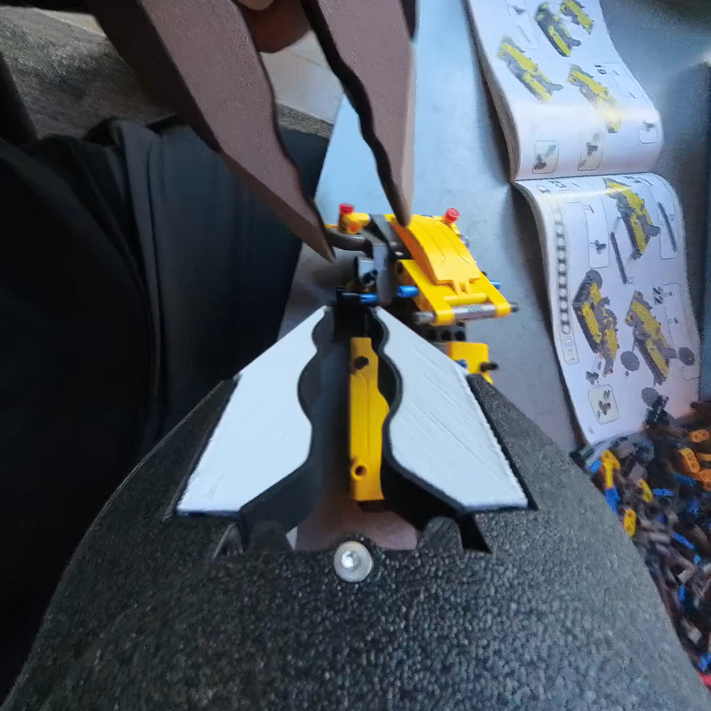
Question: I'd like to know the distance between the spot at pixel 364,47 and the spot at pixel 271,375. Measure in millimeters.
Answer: 110 millimeters

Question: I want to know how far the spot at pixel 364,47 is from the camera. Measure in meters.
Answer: 0.11 meters

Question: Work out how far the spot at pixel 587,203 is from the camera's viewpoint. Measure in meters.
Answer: 0.22 meters

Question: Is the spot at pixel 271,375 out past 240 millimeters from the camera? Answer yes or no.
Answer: No

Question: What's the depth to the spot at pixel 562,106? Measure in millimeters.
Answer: 227 millimeters

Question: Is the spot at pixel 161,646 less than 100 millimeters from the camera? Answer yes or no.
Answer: Yes

